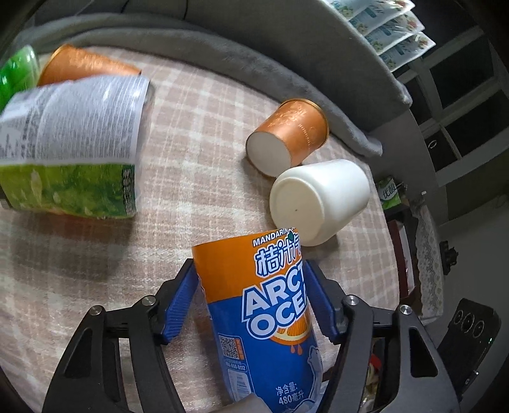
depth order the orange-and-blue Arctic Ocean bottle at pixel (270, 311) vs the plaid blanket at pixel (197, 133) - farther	The plaid blanket.
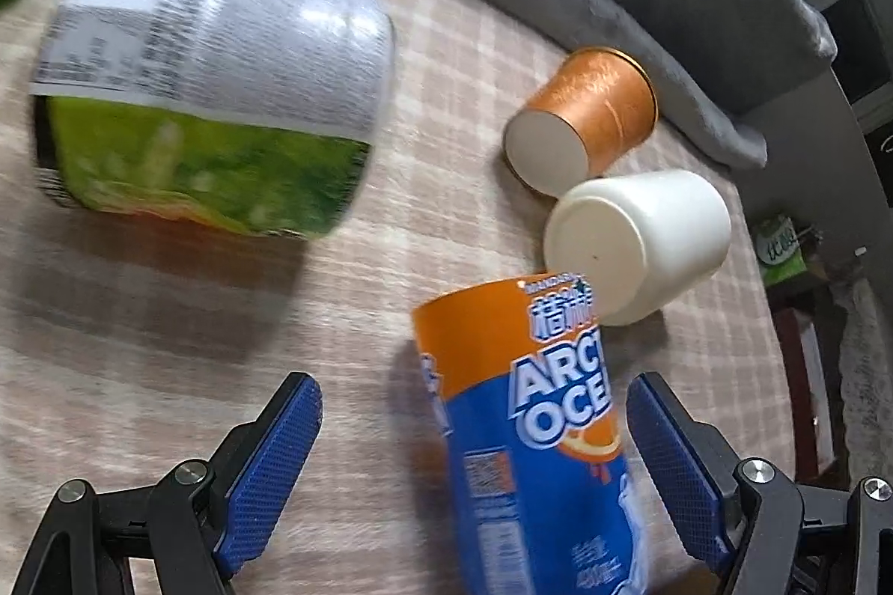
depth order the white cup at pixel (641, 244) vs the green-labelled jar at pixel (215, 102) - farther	The white cup.
